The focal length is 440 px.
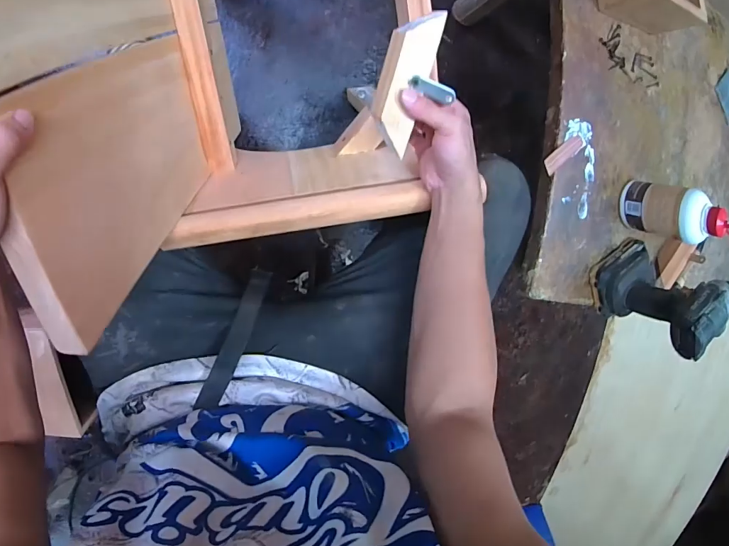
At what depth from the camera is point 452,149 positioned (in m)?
0.41

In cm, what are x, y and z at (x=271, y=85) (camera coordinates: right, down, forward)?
(-19.7, -43.1, 91.7)

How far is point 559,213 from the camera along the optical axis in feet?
1.83

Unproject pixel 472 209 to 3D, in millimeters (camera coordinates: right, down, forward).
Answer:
(110, -60, 424)

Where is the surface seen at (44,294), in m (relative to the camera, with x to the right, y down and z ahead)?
(-0.211, 0.019, 0.234)

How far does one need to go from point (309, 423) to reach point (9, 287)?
303 millimetres

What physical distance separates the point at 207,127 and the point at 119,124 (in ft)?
0.65

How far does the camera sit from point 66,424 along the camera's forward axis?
836mm

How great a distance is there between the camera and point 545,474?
4.907ft

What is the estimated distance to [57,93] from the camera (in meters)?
0.22

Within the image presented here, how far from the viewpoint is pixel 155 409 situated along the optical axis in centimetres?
42.0

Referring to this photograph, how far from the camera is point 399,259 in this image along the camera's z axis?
51.8cm

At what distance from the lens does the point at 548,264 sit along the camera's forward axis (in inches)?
22.40

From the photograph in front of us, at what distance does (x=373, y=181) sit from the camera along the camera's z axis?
0.49 m

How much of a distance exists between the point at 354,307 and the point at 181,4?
41.4 cm
